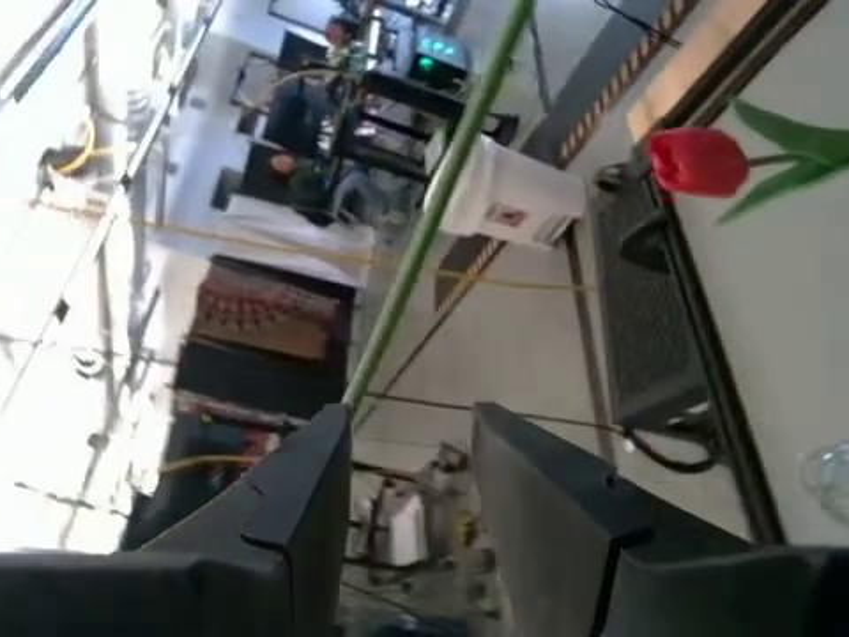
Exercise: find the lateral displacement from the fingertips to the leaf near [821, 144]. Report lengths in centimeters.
20.7 cm right

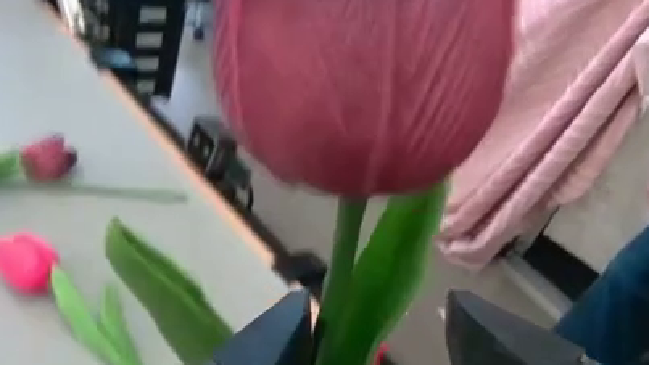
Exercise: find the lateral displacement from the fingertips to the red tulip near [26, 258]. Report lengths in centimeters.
21.8 cm left

